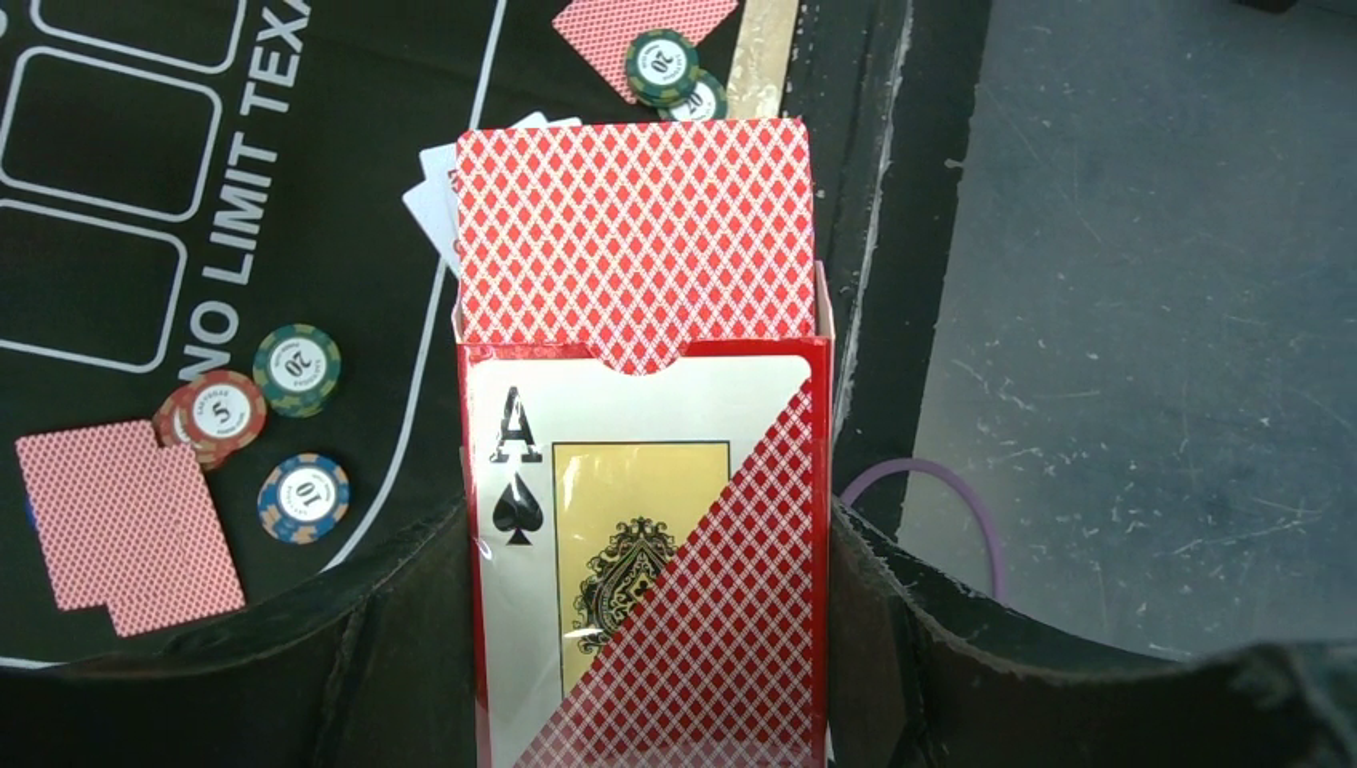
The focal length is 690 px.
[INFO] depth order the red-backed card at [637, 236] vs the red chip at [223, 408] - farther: red chip
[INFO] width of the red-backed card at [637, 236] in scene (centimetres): 4.3
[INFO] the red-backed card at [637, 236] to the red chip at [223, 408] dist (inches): 12.2
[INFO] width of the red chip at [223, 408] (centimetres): 4.0
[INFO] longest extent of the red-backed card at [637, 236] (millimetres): 61
